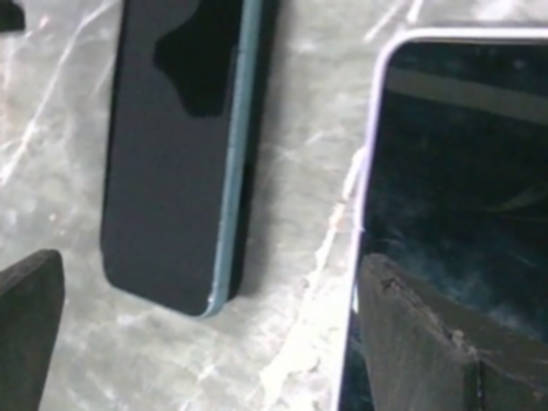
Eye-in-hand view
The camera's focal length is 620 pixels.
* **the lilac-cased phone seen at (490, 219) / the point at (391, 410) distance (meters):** 0.092
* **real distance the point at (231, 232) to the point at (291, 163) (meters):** 0.035
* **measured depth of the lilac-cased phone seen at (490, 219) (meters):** 0.193
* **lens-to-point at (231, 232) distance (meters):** 0.236
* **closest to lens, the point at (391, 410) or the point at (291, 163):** point at (391, 410)
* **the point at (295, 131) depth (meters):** 0.240
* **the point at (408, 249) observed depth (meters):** 0.207
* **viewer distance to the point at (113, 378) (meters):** 0.301
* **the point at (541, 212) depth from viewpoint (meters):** 0.185
